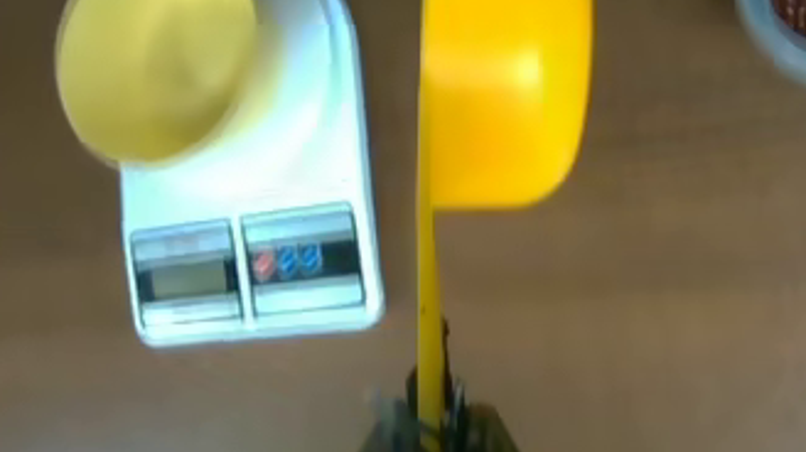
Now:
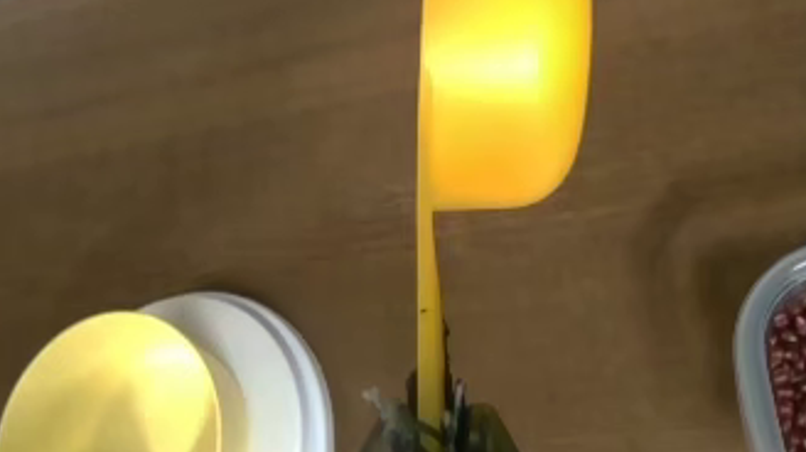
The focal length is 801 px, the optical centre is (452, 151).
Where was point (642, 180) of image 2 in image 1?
out of view
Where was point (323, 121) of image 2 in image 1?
out of view
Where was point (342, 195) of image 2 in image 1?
out of view
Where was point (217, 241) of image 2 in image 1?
out of view
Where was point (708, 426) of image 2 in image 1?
[703, 18]
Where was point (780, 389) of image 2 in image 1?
out of view
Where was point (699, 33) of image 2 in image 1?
out of view
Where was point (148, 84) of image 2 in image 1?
out of view
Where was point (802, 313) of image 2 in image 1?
out of view
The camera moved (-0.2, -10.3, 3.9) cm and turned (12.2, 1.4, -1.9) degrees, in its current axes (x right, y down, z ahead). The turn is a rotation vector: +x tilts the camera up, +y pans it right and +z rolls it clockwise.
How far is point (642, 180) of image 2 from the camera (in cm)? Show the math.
In image 1: out of view, so can't triangulate
Estimated depth: about 41.3 cm
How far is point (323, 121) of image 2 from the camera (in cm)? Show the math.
In image 1: out of view, so can't triangulate
Estimated depth: about 48.2 cm
